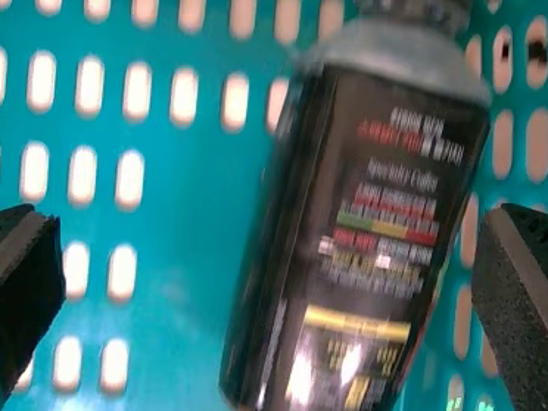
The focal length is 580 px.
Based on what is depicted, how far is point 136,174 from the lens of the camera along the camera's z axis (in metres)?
0.231

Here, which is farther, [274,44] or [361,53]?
[274,44]

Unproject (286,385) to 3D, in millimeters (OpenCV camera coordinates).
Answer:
(4, 55, 179)

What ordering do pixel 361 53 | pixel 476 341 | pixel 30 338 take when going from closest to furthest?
pixel 30 338 < pixel 361 53 < pixel 476 341

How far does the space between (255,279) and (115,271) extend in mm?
74

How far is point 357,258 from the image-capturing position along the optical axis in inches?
6.81

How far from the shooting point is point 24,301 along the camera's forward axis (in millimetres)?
103

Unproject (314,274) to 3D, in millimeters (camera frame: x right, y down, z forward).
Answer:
(12, 21, 174)

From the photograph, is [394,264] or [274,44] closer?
[394,264]

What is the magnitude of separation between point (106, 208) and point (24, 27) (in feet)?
0.250

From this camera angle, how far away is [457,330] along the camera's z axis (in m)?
0.213

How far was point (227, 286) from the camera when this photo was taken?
238mm

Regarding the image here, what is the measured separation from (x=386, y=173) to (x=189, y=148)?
0.302 ft

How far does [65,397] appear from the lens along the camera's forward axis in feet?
0.776

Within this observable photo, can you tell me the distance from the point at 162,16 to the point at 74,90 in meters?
0.045

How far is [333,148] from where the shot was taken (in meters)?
0.171

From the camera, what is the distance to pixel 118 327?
0.774ft

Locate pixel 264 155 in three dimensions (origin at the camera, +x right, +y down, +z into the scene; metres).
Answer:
(-0.004, -0.021, 0.235)

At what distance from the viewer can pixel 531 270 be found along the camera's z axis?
92 mm

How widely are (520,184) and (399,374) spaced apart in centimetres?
7.3

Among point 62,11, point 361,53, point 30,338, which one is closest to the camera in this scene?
point 30,338

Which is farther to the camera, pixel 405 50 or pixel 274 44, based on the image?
pixel 274 44

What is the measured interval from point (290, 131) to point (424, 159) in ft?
0.140
